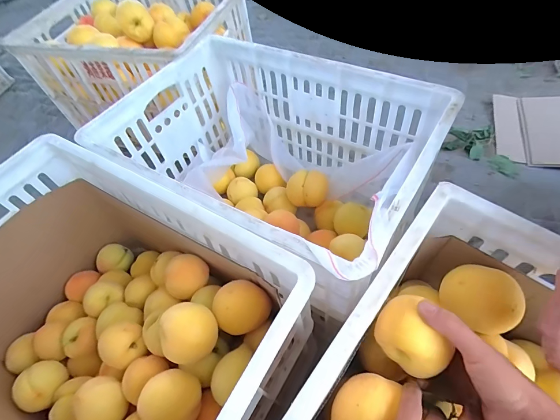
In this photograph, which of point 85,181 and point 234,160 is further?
point 234,160

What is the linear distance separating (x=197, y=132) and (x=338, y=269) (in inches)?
20.52

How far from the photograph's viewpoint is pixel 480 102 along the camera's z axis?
872 mm

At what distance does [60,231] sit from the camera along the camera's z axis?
57.7 centimetres

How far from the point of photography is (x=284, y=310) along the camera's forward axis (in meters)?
0.310

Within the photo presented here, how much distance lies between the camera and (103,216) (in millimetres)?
631

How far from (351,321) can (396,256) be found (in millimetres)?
81

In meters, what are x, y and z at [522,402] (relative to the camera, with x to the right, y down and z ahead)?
(0.184, 0.147, 0.244)

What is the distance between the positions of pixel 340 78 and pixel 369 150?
0.494 feet

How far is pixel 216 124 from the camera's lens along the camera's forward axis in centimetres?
77.2

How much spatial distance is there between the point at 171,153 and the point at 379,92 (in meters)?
0.427

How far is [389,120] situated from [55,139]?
55.0 cm

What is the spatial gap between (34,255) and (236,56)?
0.529 meters

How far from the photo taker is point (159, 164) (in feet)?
2.192

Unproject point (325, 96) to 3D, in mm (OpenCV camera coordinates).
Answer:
(85, -213, 601)

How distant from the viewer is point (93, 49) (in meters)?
0.680

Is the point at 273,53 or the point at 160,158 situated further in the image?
the point at 160,158

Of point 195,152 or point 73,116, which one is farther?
point 73,116

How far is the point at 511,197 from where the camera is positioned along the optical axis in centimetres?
70.3

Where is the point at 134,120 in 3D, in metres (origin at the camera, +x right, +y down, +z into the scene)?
(-0.261, -0.161, 0.577)

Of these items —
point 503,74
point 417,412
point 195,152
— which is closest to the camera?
point 417,412

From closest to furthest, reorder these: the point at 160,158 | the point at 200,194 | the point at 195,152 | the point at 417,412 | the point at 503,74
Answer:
the point at 417,412, the point at 200,194, the point at 160,158, the point at 195,152, the point at 503,74

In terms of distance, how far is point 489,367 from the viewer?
0.262 meters
